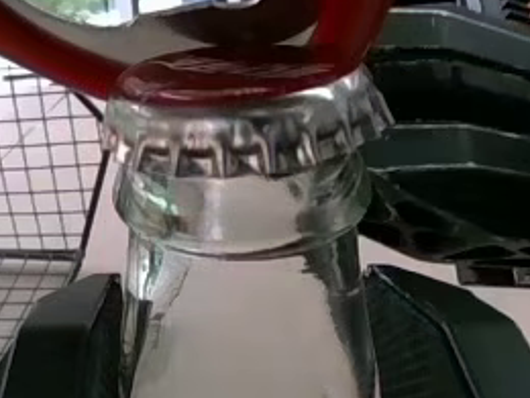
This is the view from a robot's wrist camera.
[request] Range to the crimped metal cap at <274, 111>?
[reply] Estimated at 8 centimeters.
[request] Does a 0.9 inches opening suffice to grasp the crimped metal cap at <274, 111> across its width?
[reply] Yes
